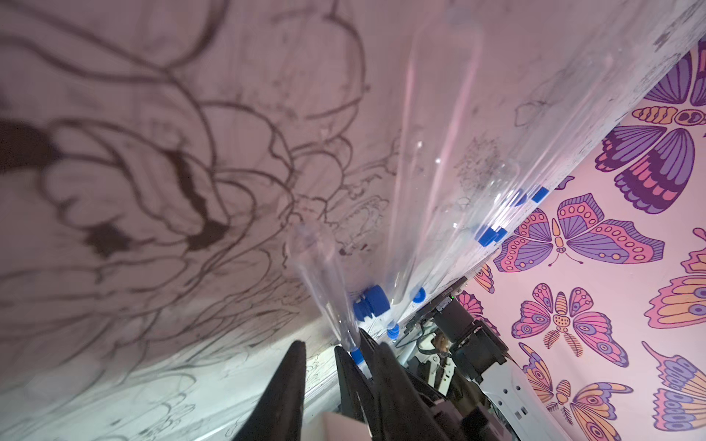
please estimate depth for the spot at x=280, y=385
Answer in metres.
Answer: Roughly 0.070 metres
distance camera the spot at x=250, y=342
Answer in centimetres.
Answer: Roughly 10.4 centimetres
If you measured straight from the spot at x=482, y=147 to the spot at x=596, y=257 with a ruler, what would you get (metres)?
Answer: Roughly 0.667 metres
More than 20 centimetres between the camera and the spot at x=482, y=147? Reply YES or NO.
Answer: NO
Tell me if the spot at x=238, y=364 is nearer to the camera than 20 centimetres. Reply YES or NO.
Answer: YES
